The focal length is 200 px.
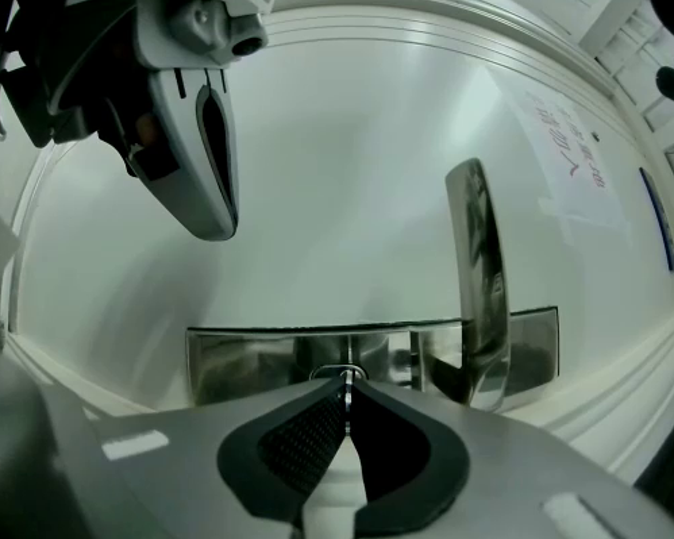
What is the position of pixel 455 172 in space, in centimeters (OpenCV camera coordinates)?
(6.5, -5.5, 9.6)

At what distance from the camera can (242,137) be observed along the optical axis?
193 millimetres

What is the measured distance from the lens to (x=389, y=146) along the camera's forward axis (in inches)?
6.95

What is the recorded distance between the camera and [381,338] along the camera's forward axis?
5.15 inches

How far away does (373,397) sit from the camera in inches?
3.30

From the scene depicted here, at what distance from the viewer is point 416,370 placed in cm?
11.9

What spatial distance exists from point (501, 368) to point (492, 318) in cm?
2.4

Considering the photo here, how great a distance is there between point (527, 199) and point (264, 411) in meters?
0.276

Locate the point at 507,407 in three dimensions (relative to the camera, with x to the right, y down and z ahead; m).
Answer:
(0.136, 0.112, 0.111)

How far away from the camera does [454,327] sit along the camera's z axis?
0.127 metres

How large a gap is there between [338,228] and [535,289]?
188mm

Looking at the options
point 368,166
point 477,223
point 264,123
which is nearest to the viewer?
point 477,223

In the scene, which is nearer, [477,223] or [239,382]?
[477,223]

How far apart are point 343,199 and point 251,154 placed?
0.359 feet

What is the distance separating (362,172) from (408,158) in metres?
0.047

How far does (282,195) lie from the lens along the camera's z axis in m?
0.173

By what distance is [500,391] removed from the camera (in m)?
0.070

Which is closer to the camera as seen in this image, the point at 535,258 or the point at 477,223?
the point at 477,223

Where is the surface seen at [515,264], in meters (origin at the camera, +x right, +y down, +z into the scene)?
(0.159, -0.006, 0.143)

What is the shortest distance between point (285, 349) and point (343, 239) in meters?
0.093

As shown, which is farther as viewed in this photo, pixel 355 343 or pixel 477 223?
pixel 355 343

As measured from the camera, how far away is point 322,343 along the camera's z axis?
0.134 m

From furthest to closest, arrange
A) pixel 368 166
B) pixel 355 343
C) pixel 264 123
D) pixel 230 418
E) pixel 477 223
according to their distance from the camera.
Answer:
pixel 264 123 > pixel 368 166 > pixel 355 343 > pixel 477 223 > pixel 230 418
